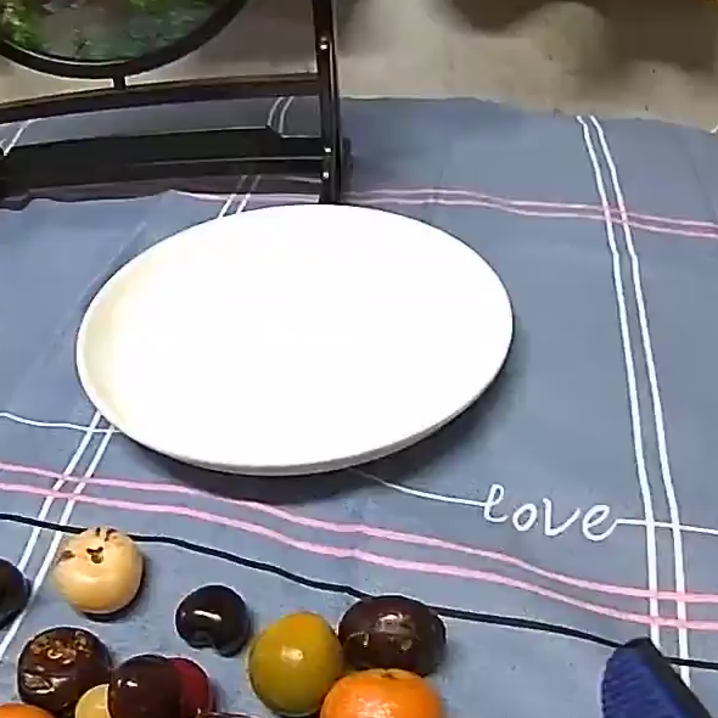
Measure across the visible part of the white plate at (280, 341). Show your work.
Actual size: about 25.5 cm
Edges: (77, 339), (510, 339)
Size in the image = 510 - 77 = 433 px
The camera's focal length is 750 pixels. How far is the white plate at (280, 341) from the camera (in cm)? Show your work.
Distance = focal length * actual size / size in the image = 750 * 25.5 / 433 = 44.2 cm
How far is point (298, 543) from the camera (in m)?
0.36
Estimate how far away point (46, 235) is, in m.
0.59
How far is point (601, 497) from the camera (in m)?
0.35
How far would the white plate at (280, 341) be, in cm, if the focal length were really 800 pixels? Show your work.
Distance = focal length * actual size / size in the image = 800 * 25.5 / 433 = 47.1 cm
